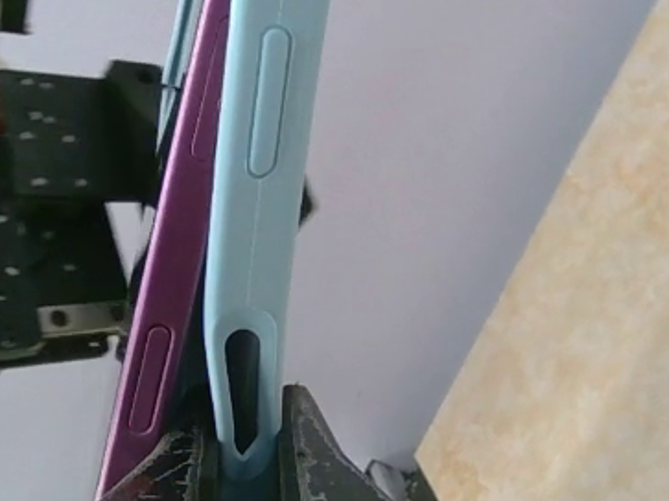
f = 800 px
the spot at (275,225) camera distance: 101 millimeters.
the spot at (640,247) camera distance: 518 millimeters.
the spot at (579,242) camera distance: 586 millimeters.
